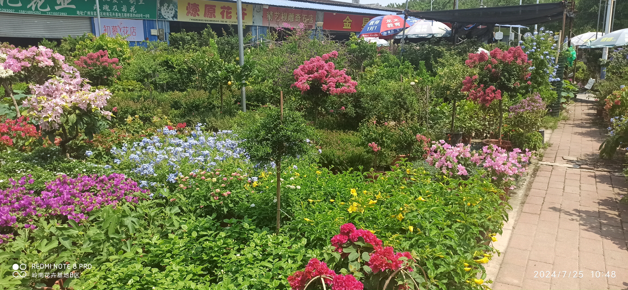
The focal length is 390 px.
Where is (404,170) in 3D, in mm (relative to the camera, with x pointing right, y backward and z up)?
(1144, -4969, -324)

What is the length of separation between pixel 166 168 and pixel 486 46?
949cm

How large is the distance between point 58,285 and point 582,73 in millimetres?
21735

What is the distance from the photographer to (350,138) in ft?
21.8

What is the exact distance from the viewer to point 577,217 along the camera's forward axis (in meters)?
4.77

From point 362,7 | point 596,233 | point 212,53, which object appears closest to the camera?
point 596,233

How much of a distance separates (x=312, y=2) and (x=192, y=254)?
2760 centimetres

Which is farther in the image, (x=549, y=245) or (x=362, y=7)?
(x=362, y=7)

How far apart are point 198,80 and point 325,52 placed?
3.89 meters

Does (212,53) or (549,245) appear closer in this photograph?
(549,245)

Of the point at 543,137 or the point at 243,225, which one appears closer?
the point at 243,225

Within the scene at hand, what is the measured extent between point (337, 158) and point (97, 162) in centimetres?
334

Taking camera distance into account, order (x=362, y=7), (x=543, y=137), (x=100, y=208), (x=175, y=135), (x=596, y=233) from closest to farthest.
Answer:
(x=100, y=208)
(x=596, y=233)
(x=175, y=135)
(x=543, y=137)
(x=362, y=7)

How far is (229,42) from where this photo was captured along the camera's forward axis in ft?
50.7

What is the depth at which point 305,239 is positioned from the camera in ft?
10.4

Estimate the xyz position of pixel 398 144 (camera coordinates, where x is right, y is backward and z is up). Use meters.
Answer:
(1.26, -5.89, 0.00)

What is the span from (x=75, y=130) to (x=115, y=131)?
4.41 ft

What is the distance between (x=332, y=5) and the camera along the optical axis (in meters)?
29.8

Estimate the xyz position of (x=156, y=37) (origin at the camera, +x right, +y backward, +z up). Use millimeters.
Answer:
(-8744, -21828, 5994)

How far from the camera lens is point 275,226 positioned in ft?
12.2

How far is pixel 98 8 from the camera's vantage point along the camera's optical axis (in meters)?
17.6

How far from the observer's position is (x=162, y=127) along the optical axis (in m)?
7.59

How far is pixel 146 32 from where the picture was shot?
70.1 feet
